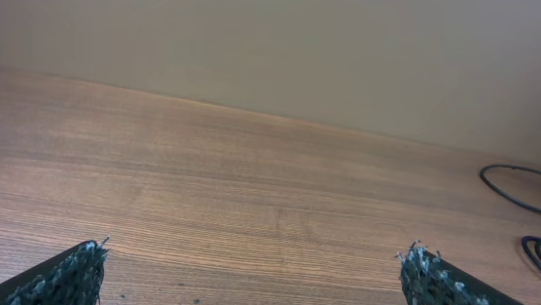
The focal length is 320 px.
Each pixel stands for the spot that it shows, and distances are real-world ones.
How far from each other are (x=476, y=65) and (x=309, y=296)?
1.872ft

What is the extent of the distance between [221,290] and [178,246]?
0.202 feet

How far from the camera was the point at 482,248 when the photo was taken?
0.41 metres

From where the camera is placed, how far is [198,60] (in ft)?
1.89

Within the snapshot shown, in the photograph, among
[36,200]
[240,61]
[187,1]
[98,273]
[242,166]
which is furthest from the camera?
[240,61]

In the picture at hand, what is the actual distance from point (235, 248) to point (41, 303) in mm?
255

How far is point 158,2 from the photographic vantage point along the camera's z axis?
52.0 cm

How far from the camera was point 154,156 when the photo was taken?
16.29 inches

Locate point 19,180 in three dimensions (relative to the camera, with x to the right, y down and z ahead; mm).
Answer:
(-265, 30, 321)

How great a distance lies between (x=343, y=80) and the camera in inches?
24.21

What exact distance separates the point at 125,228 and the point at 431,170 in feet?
1.67

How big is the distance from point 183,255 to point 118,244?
0.06m

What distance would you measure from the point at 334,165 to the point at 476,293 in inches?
17.28

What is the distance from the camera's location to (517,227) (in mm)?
473

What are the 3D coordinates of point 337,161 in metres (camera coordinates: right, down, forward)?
(0.108, 0.014, 0.520)

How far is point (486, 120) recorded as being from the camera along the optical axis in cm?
68.3

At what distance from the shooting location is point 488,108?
668 mm

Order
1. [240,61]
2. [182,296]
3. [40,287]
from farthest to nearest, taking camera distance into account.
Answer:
[240,61] > [182,296] > [40,287]

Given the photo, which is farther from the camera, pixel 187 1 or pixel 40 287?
pixel 187 1

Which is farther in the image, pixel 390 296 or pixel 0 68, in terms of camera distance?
pixel 0 68

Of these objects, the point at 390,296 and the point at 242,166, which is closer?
the point at 390,296

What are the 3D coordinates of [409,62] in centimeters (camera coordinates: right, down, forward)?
(26.2, -17.0, 60.5)

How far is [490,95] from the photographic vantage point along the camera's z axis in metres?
0.65
